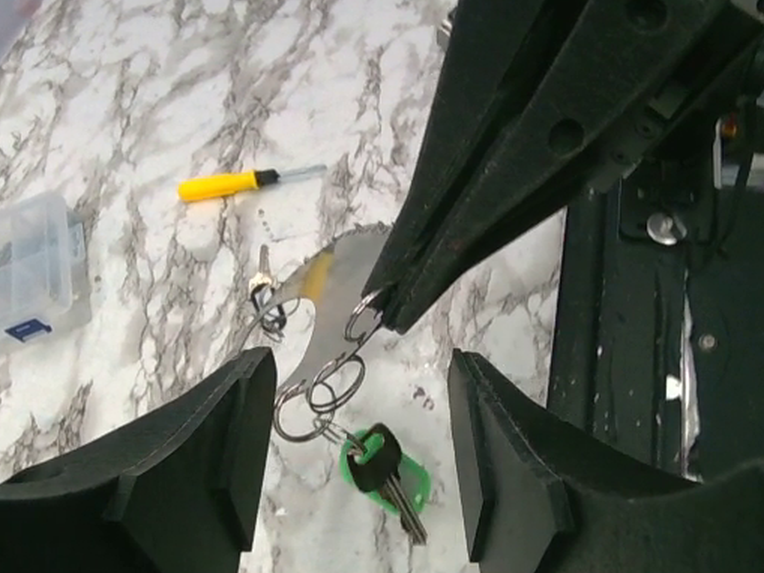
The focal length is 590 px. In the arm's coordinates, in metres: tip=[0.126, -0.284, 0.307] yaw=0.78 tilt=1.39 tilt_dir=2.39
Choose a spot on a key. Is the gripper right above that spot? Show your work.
Key: pixel (374, 467)
Spot straight below the gripper: (464, 522)
Gap right in the image ≈ -0.016 m
Gap up in the image ≈ -0.006 m (measured parallel to the ground, though from here the point appears above the landing spot)
Image right, in the arm's axes = (cos(yaw), sin(yaw)) = (cos(0.78), sin(0.78)) = (0.711, 0.703)
Image up, in the arm's axes = (-sin(yaw), cos(yaw)) = (-0.703, 0.711)
Move = gap right × image right + gap up × image up = -0.016 × (0.711, 0.703) + (-0.006) × (-0.703, 0.711) = (-0.007, -0.016) m
Goal = tip + move = (0.126, -0.284) + (-0.007, -0.016) = (0.119, -0.300) m
Distance to move = √((-0.007)² + (-0.016)²) = 0.017 m
Lined up (within 0.02 m)? 0.017 < 0.02, so yes
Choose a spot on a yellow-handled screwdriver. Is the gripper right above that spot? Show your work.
Yellow-handled screwdriver: pixel (224, 185)
Spot straight below the gripper: (464, 522)
Gap right in the image ≈ -0.205 m
Gap up in the image ≈ 0.302 m
Image right, in the arm's axes = (cos(yaw), sin(yaw)) = (cos(0.78), sin(0.78)) = (0.711, 0.703)
Image up, in the arm's axes = (-sin(yaw), cos(yaw)) = (-0.703, 0.711)
Move = gap right × image right + gap up × image up = -0.205 × (0.711, 0.703) + 0.302 × (-0.703, 0.711) = (-0.358, 0.071) m
Goal = tip + move = (0.126, -0.284) + (-0.358, 0.071) = (-0.232, -0.213) m
Distance to move = √((-0.358)² + 0.071²) = 0.365 m
Lined up (within 0.02 m)? 0.365 ≥ 0.02, so no
